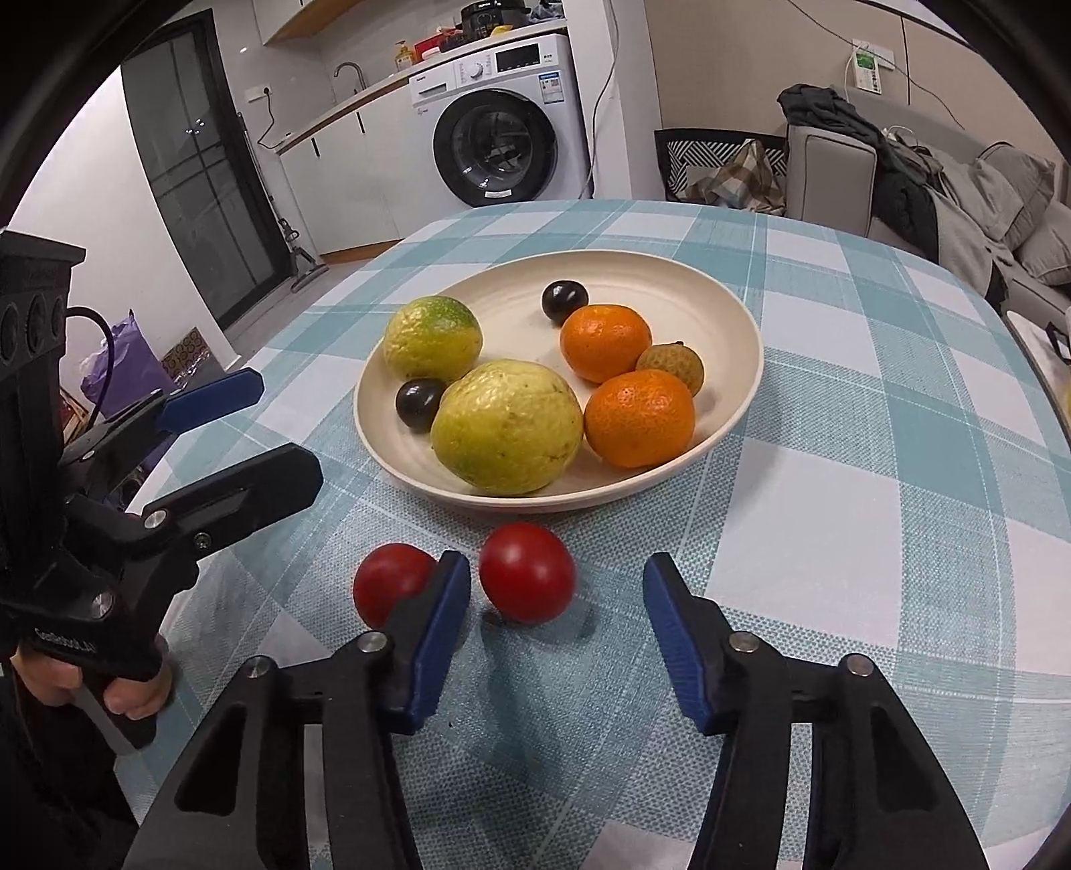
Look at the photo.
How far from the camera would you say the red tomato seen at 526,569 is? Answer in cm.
11.4 cm
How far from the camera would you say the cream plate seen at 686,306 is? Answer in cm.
21.4 cm
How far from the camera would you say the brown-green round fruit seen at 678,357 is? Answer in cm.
15.7 cm
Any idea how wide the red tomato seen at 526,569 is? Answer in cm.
2.7 cm
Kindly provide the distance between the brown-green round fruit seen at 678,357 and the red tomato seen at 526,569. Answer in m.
0.102 m
